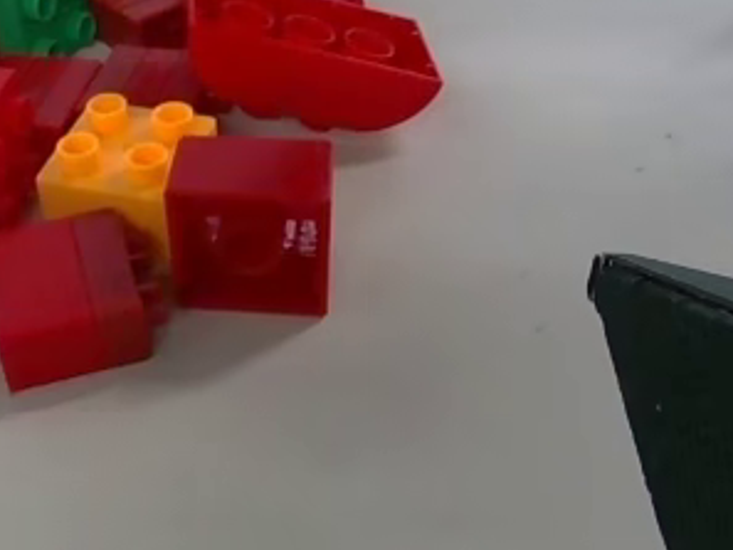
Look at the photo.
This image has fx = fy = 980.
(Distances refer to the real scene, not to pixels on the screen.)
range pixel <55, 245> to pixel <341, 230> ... 66 mm
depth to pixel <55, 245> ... 190 mm
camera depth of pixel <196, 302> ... 201 mm
